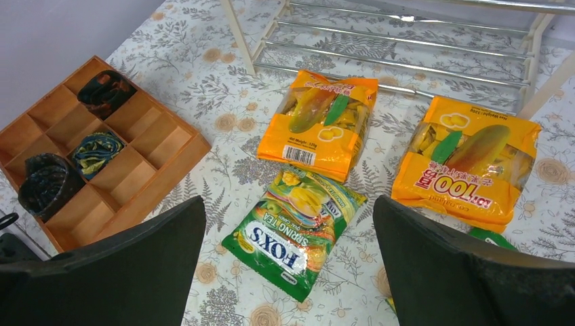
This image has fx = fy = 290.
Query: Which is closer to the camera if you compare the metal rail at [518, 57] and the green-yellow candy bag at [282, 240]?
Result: the green-yellow candy bag
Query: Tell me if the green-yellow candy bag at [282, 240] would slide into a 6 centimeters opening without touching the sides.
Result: nope
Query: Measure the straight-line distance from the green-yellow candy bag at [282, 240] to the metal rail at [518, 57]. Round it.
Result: Looks like 19 inches.
